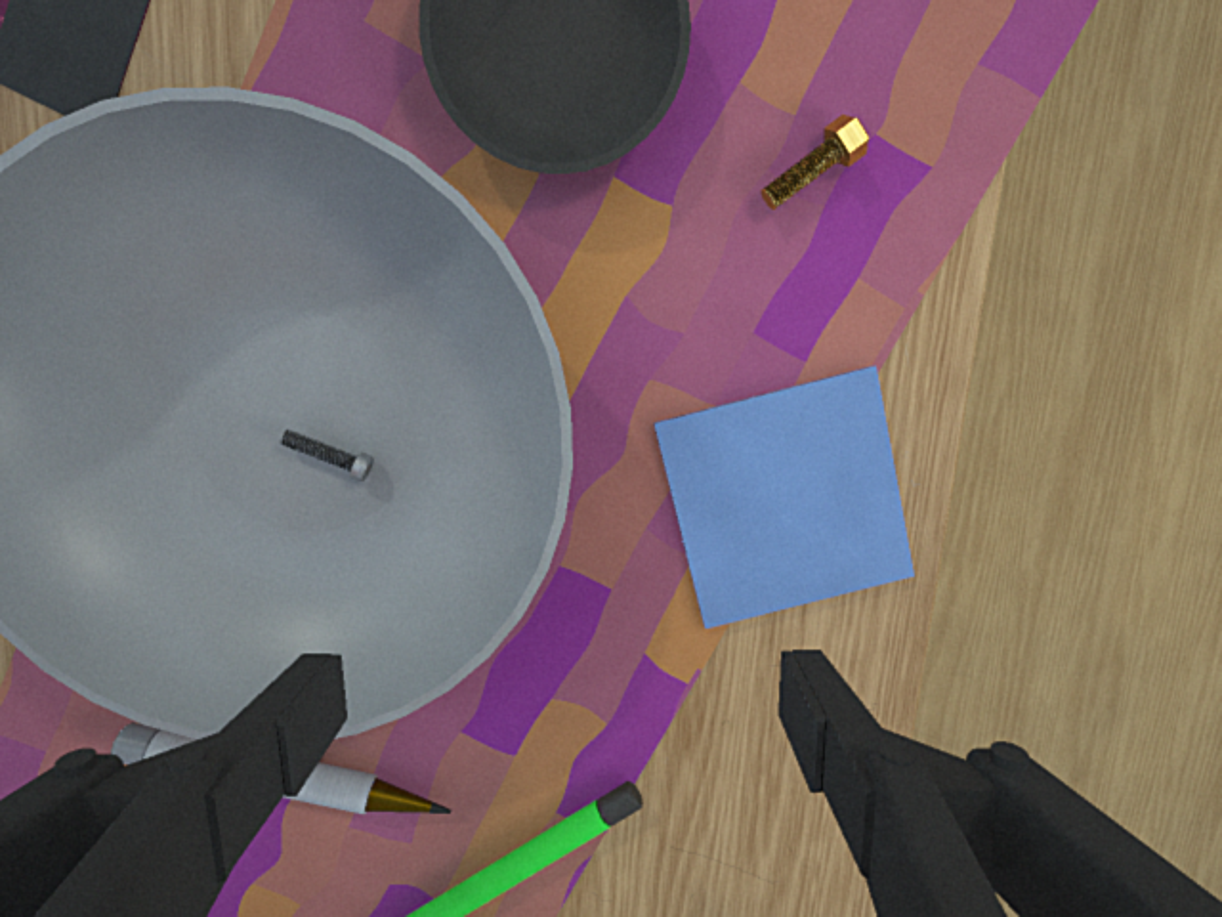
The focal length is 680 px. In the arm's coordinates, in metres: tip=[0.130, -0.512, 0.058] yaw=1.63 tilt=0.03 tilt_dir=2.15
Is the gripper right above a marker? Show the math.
Marker: at (317, 789)
Going straight down, the gripper lands at: (576, 516)
Error right in the picture ≈ -0.095 m
Error up in the picture ≈ -0.097 m
Picture right, in the arm's axes = (cos(yaw), sin(yaw)) = (cos(1.63), sin(1.63)) = (-0.059, 0.998)
Picture up, in the arm's axes = (-sin(yaw), cos(yaw)) = (-0.998, -0.059)
Move = error right · picture right + error up · picture up = -0.095 · (-0.059, 0.998) + (-0.097) · (-0.998, -0.059) = (0.102, -0.089) m
New position = tip + move = (0.130, -0.512) + (0.102, -0.089) = (0.232, -0.601) m
Distance to move = √(0.102² + (-0.089)²) = 0.135 m
Lined up (within 0.02 m)? 0.135 ≥ 0.02, so no
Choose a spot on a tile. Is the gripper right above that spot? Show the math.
Tile: at (787, 497)
Going straight down, the gripper lands at: (576, 516)
Error right in the picture ≈ 0.074 m
Error up in the picture ≈ 0.007 m
Picture right, in the arm's axes = (cos(yaw), sin(yaw)) = (cos(1.63), sin(1.63)) = (-0.059, 0.998)
Picture up, in the arm's axes = (-sin(yaw), cos(yaw)) = (-0.998, -0.059)
Move = error right · picture right + error up · picture up = 0.074 · (-0.059, 0.998) + 0.007 · (-0.998, -0.059) = (-0.011, 0.073) m
New position = tip + move = (0.130, -0.512) + (-0.011, 0.073) = (0.119, -0.439) m
Distance to move = √((-0.011)² + 0.073²) = 0.074 m
Lined up (within 0.02 m)? 0.074 ≥ 0.02, so no
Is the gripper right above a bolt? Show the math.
Bolt: at (329, 453)
Going straight down, the gripper lands at: (576, 516)
Error right in the picture ≈ -0.081 m
Error up in the picture ≈ 0.026 m
Picture right, in the arm's axes = (cos(yaw), sin(yaw)) = (cos(1.63), sin(1.63)) = (-0.059, 0.998)
Picture up, in the arm's axes = (-sin(yaw), cos(yaw)) = (-0.998, -0.059)
Move = error right · picture right + error up · picture up = -0.081 · (-0.059, 0.998) + 0.026 · (-0.998, -0.059) = (-0.021, -0.082) m
New position = tip + move = (0.130, -0.512) + (-0.021, -0.082) = (0.109, -0.594) m
Distance to move = √((-0.021)² + (-0.082)²) = 0.085 m
Lined up (within 0.02 m)? 0.085 ≥ 0.02, so no
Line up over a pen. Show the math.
Pen: at (535, 854)
Going straight down, the gripper lands at: (576, 516)
Error right in the picture ≈ -0.018 m
Error up in the picture ≈ -0.128 m
Picture right, in the arm's axes = (cos(yaw), sin(yaw)) = (cos(1.63), sin(1.63)) = (-0.059, 0.998)
Picture up, in the arm's axes = (-sin(yaw), cos(yaw)) = (-0.998, -0.059)
Move = error right · picture right + error up · picture up = -0.018 · (-0.059, 0.998) + (-0.128) · (-0.998, -0.059) = (0.129, -0.010) m
New position = tip + move = (0.130, -0.512) + (0.129, -0.010) = (0.259, -0.522) m
Distance to move = √(0.129² + (-0.010)²) = 0.129 m
Already lined up (within 0.02 m)? 0.129 ≥ 0.02, so no
